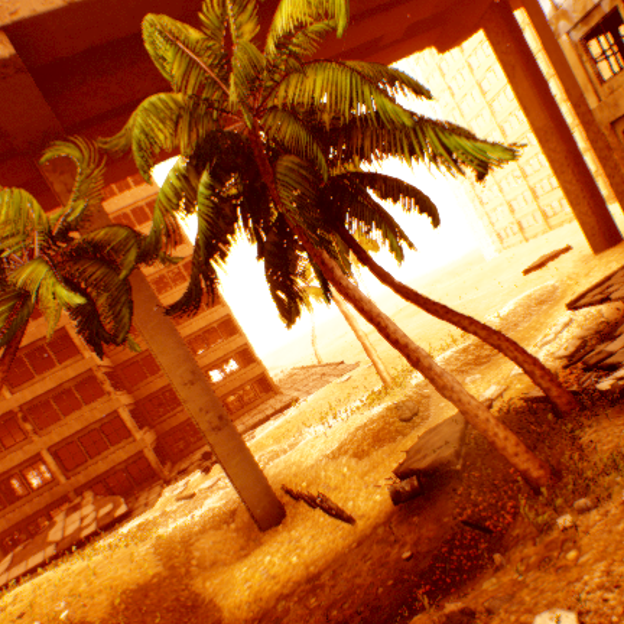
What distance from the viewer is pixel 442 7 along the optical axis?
27127 mm

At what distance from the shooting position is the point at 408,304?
69.2 m

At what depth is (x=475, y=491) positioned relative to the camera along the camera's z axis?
10707 mm

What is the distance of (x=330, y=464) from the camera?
19.1m

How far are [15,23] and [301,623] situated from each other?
17918mm

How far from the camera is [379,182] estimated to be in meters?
11.7

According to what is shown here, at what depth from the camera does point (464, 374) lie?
21.6 meters

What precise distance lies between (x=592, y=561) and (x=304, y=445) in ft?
59.3

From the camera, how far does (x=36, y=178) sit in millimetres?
23249

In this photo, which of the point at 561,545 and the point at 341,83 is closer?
the point at 561,545

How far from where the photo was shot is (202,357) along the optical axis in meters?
40.7

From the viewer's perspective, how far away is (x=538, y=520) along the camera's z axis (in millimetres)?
6690

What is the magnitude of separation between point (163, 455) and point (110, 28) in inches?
1032

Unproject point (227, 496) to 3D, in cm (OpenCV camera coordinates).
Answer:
(-385, 860, 2080)

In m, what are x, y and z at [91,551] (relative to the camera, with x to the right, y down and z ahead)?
(-10.47, 11.52, 21.57)

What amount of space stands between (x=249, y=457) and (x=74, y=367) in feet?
55.7

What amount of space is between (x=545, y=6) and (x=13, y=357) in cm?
1772

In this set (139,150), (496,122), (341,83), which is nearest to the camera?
(139,150)

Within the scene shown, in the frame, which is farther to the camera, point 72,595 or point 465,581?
point 72,595

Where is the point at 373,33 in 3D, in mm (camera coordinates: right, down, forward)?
(3334, -14359, 25751)

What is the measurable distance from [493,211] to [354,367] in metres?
48.0

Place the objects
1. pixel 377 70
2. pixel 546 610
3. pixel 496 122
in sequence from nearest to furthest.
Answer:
pixel 546 610
pixel 377 70
pixel 496 122

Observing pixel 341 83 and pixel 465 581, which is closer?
pixel 465 581
